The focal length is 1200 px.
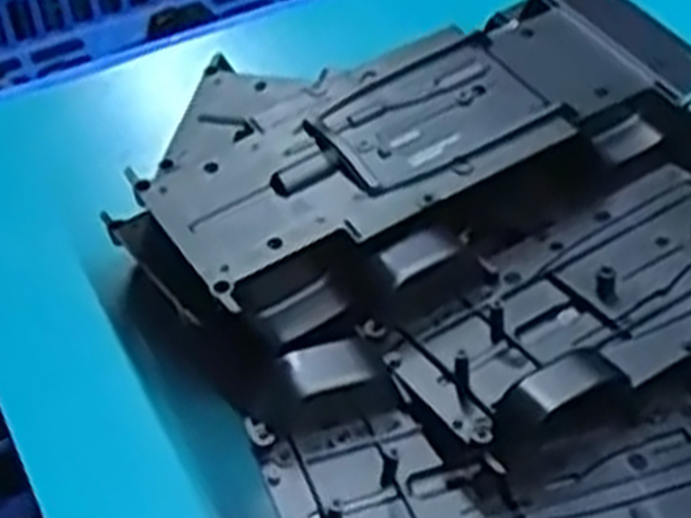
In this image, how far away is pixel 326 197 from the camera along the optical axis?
36.6cm

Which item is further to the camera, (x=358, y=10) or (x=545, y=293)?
(x=358, y=10)

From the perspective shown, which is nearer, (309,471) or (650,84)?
(309,471)

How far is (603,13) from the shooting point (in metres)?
0.429

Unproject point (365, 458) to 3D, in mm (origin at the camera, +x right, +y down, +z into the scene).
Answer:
(6, 55, 329)

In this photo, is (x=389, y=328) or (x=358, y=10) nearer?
(x=389, y=328)

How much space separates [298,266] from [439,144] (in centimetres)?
6.2

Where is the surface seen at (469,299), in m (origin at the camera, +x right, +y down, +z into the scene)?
(0.038, 0.012, 0.364)

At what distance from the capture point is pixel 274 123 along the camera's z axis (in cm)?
38.7

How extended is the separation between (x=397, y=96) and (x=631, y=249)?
0.297 feet

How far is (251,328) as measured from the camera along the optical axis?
0.363 meters

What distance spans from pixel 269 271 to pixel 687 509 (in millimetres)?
135

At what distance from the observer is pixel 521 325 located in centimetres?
35.4

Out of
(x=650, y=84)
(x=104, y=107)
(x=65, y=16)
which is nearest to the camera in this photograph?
(x=650, y=84)

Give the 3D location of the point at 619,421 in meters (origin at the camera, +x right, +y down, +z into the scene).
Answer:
(0.079, 0.047, 0.346)

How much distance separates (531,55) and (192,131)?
125mm

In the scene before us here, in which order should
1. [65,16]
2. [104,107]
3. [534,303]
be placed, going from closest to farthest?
[534,303] → [104,107] → [65,16]

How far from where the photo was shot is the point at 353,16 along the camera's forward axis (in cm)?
52.2

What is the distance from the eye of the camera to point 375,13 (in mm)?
528

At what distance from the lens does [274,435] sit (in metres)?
0.329

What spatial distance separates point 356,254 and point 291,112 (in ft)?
0.195

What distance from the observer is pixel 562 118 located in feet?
1.260
